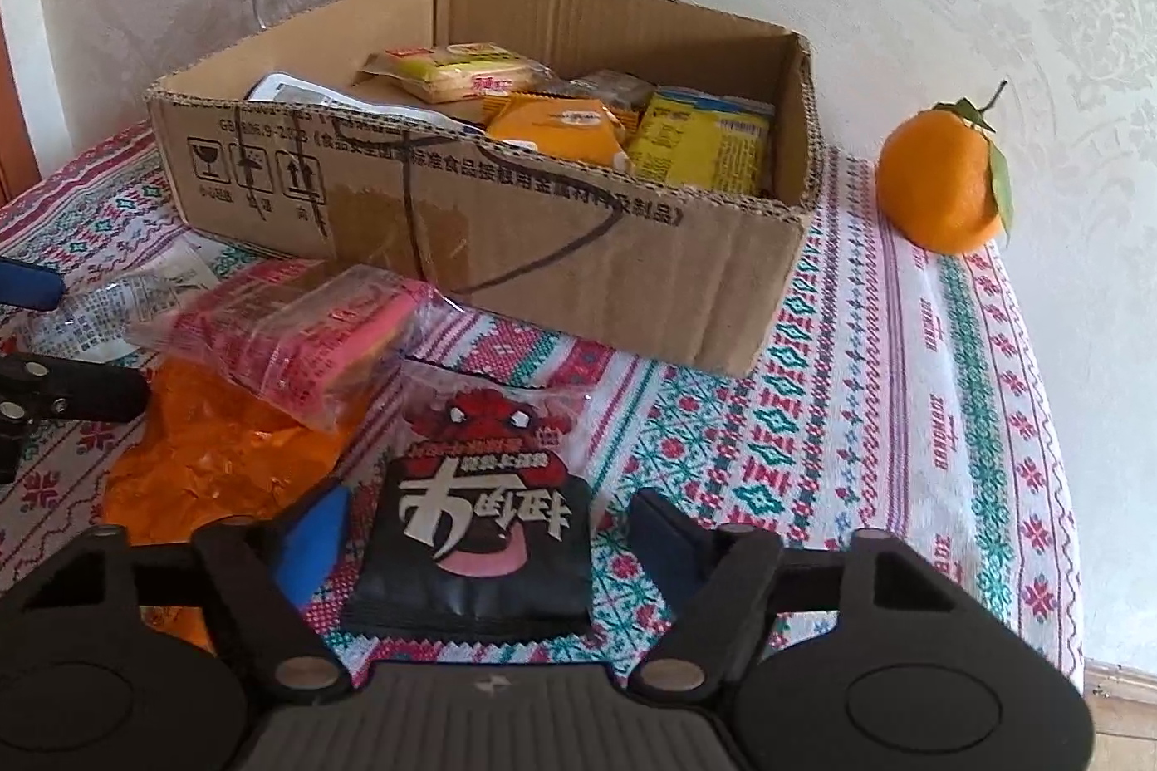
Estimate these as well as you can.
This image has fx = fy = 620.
Query: In a horizontally mirrored copy of this shot, the orange at pixel (938, 191) sits on which side of the black snack packet at pixel (477, 551), right or left?
Result: left
Query: To make 'the orange at pixel (938, 191) is ___ the camera than the black snack packet at pixel (477, 551)' true, which would you put in the blank, closer to or farther from?
Result: farther from
Query: Would it be a mistake to say the orange at pixel (938, 191) is farther from the camera than the black snack packet at pixel (477, 551)?
Result: no
Query: If one person said the orange at pixel (938, 191) is left of the black snack packet at pixel (477, 551) and another said the black snack packet at pixel (477, 551) is left of the orange at pixel (938, 191), which claim would be right, the second claim or the first claim?
Result: the second claim
